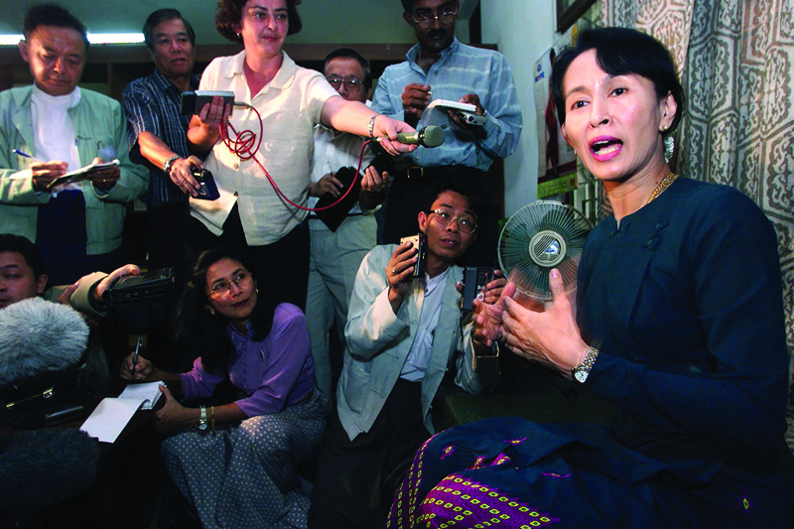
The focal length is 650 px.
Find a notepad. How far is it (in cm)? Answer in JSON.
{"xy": [120, 411], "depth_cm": 180.3}
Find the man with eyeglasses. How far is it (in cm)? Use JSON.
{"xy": [356, 223], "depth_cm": 258.2}
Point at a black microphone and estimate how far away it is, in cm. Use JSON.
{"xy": [423, 137], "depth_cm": 185.7}
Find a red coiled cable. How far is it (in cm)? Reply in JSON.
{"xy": [252, 147], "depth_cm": 225.9}
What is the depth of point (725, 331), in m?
1.20
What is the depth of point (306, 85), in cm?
229.1
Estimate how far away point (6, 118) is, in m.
2.40
